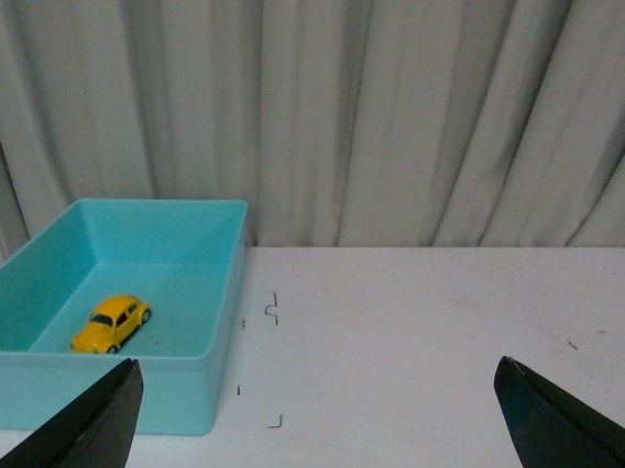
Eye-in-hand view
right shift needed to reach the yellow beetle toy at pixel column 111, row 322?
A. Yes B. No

B. No

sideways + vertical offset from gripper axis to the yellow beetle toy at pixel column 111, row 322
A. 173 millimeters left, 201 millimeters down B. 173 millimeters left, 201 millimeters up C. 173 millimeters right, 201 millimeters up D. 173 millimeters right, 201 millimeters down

A. 173 millimeters left, 201 millimeters down

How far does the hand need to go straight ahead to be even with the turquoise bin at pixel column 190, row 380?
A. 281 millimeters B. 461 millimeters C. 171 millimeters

C. 171 millimeters

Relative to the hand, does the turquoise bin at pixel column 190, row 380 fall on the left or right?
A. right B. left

B. left

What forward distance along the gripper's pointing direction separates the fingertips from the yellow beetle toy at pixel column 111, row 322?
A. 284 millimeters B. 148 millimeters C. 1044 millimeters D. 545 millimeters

A. 284 millimeters

